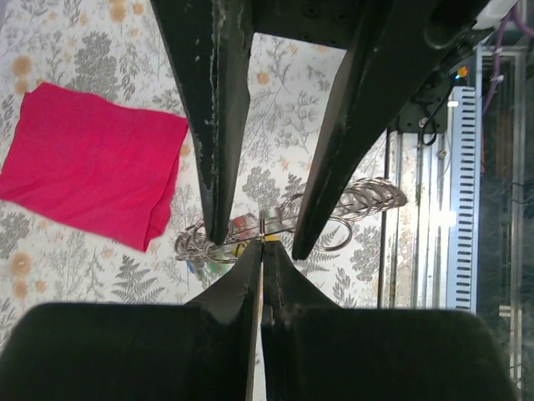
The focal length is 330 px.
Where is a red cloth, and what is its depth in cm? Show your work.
Pixel: (92, 163)
Endpoints: (75, 226), (113, 104)
Span in pixels = √((113 - 75)² + (226 - 104)²) = 128 px
Physical span ≈ 21.4 cm
Distance = focal length × physical span / span in pixels = 330 × 21.4 / 128 = 55.2 cm
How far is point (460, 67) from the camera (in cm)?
49.4
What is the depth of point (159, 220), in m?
0.513
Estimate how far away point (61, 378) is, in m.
0.029
